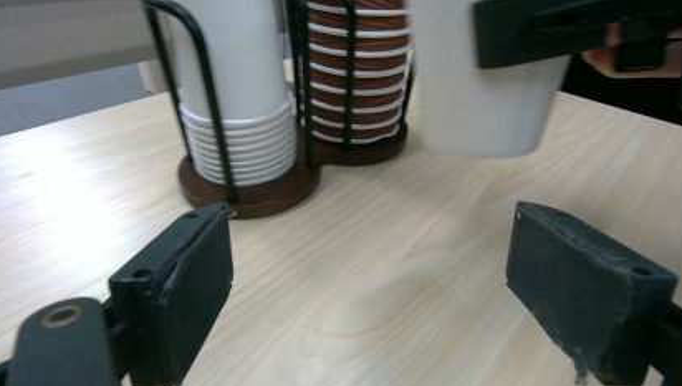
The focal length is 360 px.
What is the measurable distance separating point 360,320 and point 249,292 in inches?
2.46

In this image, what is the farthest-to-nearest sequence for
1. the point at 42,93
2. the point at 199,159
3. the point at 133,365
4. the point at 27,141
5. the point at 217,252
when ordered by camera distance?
the point at 42,93 > the point at 27,141 > the point at 199,159 > the point at 217,252 > the point at 133,365

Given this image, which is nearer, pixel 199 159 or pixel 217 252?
pixel 217 252

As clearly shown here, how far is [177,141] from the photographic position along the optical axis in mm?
323

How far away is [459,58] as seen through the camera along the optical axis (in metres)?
0.139

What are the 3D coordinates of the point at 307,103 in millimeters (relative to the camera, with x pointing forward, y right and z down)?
(243, -23, -60)

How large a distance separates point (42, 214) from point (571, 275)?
0.301 metres

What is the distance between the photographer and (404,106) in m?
0.312

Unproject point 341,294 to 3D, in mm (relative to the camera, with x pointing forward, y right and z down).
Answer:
(198, 0, 56)

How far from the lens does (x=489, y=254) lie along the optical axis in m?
0.224

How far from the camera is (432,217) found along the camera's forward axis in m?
0.249

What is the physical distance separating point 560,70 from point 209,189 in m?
0.212

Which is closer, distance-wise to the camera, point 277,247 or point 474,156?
point 474,156

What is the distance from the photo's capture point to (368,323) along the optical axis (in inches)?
7.24

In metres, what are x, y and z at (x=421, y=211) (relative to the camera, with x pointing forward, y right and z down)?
(0.254, 0.057, 0.013)

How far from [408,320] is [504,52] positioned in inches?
5.20

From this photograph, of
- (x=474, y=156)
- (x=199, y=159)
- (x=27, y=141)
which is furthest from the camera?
(x=27, y=141)

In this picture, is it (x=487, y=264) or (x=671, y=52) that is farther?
(x=487, y=264)

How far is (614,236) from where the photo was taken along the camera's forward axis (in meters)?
0.239

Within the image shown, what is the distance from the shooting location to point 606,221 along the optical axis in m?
0.251

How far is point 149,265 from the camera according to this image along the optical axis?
66 mm

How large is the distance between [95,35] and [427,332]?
156.1 cm

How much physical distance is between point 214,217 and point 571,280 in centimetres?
8.3
